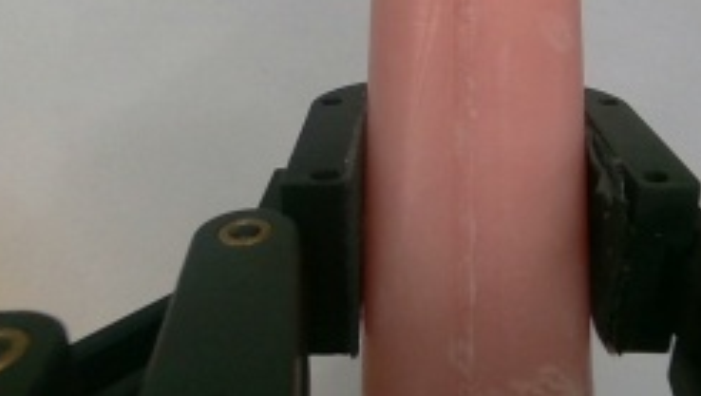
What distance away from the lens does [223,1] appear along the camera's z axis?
0.744 ft

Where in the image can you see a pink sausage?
[477,166]

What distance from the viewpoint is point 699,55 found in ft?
0.690

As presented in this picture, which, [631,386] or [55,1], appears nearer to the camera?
[631,386]

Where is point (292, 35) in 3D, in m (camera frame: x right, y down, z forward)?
(-0.020, -0.058, 0.222)

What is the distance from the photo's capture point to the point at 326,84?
0.708ft

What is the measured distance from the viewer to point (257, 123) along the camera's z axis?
0.213 meters

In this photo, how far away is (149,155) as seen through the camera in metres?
0.212

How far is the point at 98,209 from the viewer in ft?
0.682

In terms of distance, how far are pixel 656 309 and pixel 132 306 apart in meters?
0.163

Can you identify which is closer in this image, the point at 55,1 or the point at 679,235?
the point at 679,235

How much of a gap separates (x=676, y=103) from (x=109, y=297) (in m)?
0.199

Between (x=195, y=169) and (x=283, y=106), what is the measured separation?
0.116 ft

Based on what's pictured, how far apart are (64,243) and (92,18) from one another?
0.081 meters

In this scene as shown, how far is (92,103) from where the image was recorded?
0.715 ft

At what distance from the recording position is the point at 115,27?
8.88 inches

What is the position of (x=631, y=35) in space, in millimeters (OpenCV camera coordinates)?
(103, -60, 214)
